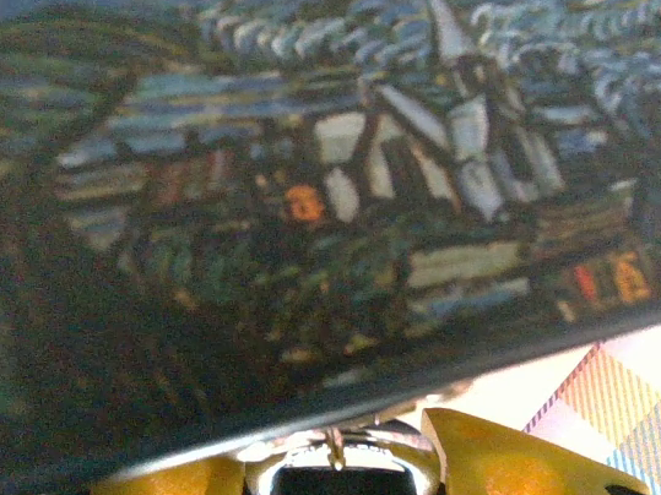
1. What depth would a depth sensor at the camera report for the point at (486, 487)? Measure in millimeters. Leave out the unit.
62
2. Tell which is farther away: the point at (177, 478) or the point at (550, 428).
point at (550, 428)
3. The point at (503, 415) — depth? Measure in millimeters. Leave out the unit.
541
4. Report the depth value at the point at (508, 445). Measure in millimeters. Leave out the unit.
69
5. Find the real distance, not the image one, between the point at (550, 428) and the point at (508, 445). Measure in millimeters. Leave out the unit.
672
